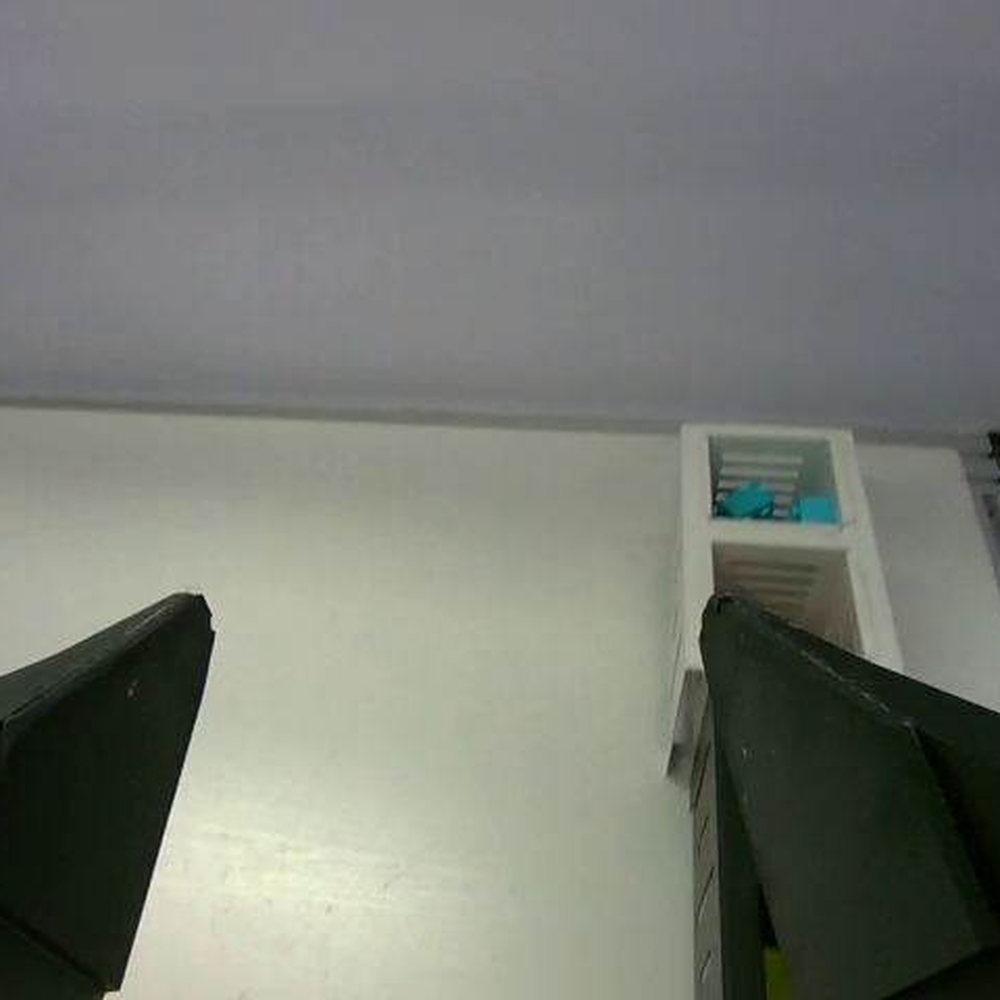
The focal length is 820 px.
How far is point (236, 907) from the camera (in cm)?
48.7
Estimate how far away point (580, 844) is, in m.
0.488
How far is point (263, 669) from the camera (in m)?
0.601
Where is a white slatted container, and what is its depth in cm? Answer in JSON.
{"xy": [817, 573], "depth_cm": 47.1}
